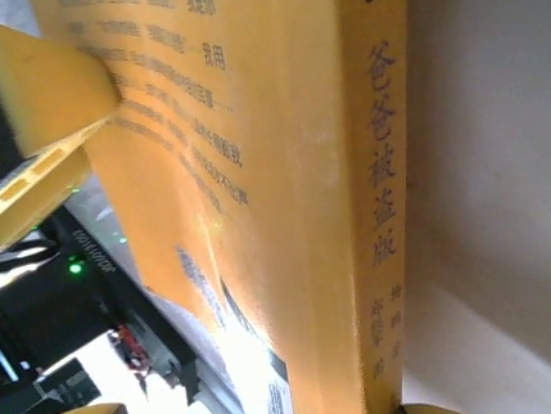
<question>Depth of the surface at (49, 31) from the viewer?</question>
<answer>165 mm</answer>
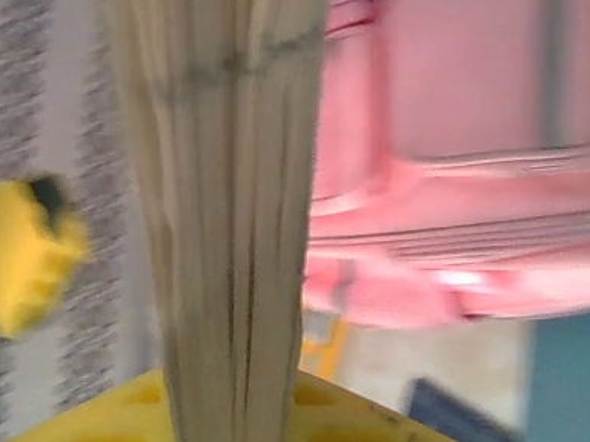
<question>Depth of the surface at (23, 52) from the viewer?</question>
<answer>757 mm</answer>
